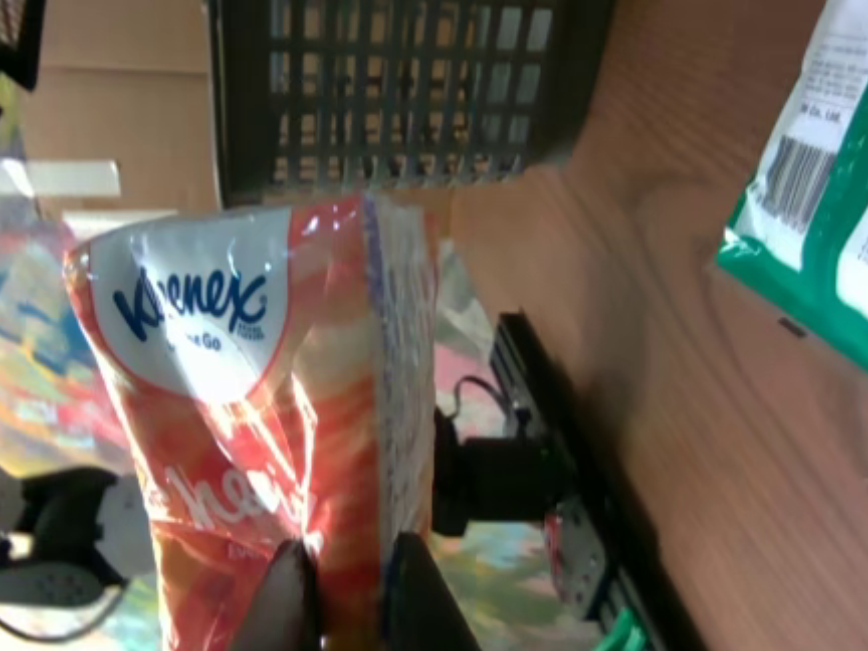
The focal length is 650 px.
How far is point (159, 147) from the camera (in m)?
0.890
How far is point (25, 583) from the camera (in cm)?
45.6
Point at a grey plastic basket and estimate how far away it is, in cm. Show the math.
Location: (384, 89)
Opposite edges: (213, 101), (587, 101)
Apparent size = 587 - 213 = 374 px
Real size ≈ 27.7 cm
Depth = focal length × real size / apparent size = 650 × 27.7 / 374 = 48.1 cm
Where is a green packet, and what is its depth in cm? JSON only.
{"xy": [858, 228], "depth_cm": 22.8}
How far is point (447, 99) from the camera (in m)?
0.473
